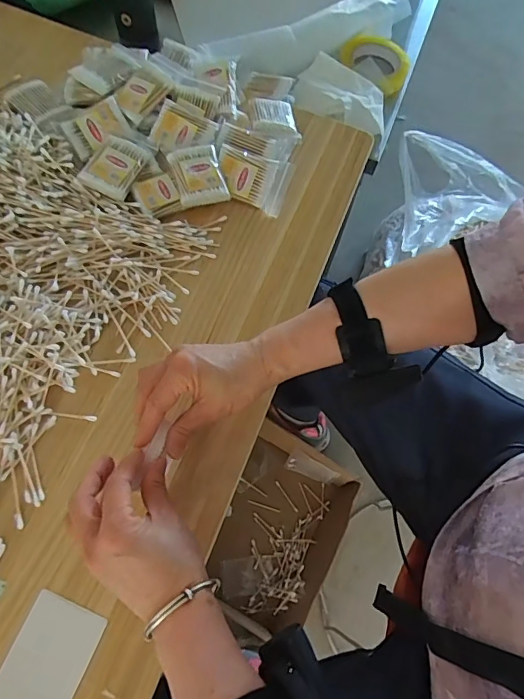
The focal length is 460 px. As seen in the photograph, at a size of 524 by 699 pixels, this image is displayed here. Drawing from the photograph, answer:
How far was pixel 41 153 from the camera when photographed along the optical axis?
20.81 inches

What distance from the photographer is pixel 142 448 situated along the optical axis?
38.7cm

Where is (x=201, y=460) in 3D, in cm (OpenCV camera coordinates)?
(-6.0, 11.1, 46.3)

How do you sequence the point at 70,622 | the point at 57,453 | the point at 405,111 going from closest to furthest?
the point at 70,622 < the point at 57,453 < the point at 405,111

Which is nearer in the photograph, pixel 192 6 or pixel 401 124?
pixel 192 6

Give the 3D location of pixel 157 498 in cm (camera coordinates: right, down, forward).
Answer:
(-8.2, 11.6, 36.3)

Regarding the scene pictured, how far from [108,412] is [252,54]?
60.7 centimetres

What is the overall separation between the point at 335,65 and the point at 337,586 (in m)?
0.89

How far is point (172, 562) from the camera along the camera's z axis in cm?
32.5

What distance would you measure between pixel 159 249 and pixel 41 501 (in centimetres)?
29.0

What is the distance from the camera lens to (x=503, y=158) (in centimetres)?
131.1

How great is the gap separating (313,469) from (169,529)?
0.60 metres

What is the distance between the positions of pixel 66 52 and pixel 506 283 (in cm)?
72.7

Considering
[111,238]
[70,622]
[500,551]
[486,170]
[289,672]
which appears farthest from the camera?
[486,170]

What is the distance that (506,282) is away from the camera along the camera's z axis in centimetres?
32.3

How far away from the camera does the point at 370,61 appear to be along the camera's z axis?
2.428 feet

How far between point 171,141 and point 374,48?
0.41 metres

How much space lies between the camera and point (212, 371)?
376 millimetres

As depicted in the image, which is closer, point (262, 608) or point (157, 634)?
point (157, 634)

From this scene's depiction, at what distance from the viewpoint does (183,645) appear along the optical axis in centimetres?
30.1

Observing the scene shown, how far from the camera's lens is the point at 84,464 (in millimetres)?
448

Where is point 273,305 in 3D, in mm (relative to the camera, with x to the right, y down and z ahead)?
(13, -50, 528)

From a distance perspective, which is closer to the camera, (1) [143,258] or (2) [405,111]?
(1) [143,258]
